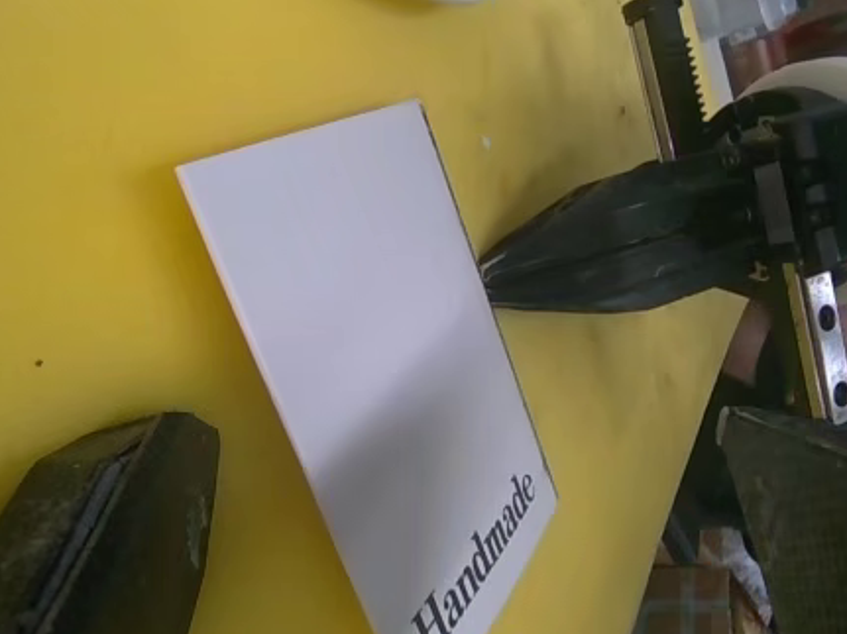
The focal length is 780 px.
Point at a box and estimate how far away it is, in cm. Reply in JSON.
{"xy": [358, 332], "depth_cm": 11.0}
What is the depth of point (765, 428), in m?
0.092
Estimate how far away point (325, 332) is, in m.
0.104
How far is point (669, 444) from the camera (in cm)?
25.0
